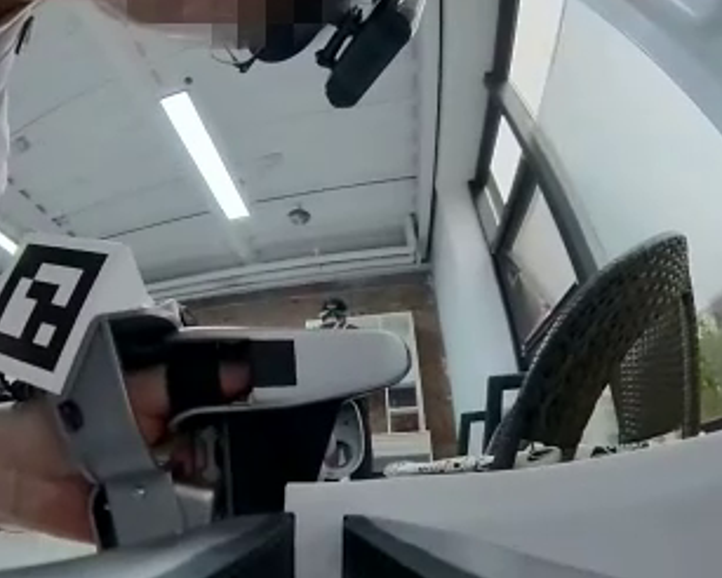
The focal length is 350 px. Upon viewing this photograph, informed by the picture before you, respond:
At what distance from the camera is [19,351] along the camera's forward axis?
0.09 metres

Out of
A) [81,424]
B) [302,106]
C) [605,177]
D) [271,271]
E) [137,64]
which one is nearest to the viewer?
[81,424]

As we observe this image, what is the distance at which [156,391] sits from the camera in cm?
11.4

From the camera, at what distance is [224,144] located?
2646 millimetres

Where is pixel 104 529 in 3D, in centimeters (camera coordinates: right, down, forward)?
(-10.1, 9.3, 9.8)

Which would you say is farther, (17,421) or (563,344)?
(563,344)

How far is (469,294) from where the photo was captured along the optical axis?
2.36 meters

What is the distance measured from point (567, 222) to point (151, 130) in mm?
2822

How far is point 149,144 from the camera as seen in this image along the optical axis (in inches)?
99.36

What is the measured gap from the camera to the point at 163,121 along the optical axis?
232.7 centimetres

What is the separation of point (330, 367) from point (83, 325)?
0.300 ft

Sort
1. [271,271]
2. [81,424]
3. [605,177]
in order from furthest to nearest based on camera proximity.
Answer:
1. [271,271]
2. [605,177]
3. [81,424]

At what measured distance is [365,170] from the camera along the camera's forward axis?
3.04 meters

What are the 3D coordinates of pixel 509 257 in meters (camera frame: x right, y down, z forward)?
(1.011, -0.233, 2.384)

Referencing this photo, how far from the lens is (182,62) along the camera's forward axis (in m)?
2.03

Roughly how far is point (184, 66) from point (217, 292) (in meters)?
2.33

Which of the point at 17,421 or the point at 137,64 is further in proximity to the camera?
the point at 137,64

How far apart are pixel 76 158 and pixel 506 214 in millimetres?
3366

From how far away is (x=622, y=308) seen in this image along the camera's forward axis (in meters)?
0.31

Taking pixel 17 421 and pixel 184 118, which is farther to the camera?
pixel 184 118

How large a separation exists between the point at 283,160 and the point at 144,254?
6.698 feet

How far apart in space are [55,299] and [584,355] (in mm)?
391

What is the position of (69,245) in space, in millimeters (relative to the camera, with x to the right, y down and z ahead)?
(-115, -22, 117)
